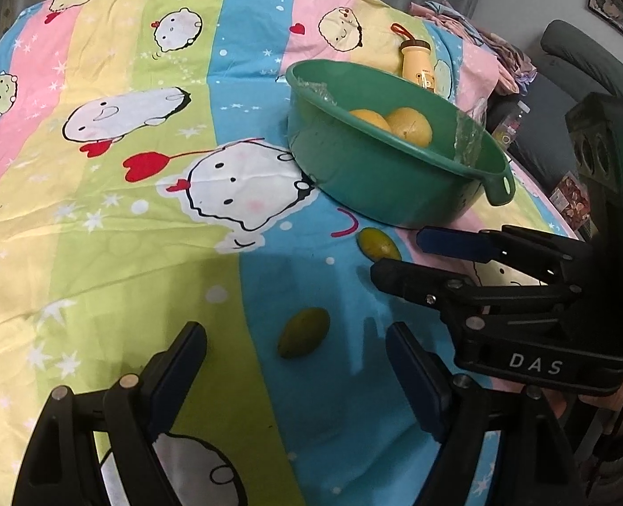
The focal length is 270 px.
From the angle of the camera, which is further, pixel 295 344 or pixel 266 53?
pixel 266 53

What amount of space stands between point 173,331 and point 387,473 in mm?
124

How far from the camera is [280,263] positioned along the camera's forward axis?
0.511 feet

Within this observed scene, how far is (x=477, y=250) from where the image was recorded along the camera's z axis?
0.495 feet

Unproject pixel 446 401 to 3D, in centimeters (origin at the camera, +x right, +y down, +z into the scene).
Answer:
(4.1, 4.4, 6.5)

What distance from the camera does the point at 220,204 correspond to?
175 mm

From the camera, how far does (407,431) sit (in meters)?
0.11

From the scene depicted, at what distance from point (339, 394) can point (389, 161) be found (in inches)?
5.03

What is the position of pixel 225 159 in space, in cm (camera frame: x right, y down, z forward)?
(-6.9, -7.6, 20.5)

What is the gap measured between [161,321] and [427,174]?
0.16 metres

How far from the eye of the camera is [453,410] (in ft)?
0.21

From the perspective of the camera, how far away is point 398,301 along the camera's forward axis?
6.26 inches

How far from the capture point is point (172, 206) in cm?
16.3

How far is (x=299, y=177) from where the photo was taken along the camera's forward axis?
0.695 feet

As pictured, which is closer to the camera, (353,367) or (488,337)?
(488,337)

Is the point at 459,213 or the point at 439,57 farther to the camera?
the point at 439,57

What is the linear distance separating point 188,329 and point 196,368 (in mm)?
17

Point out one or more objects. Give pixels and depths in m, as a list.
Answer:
- striped cartoon bedsheet (131,239): 0.139 m
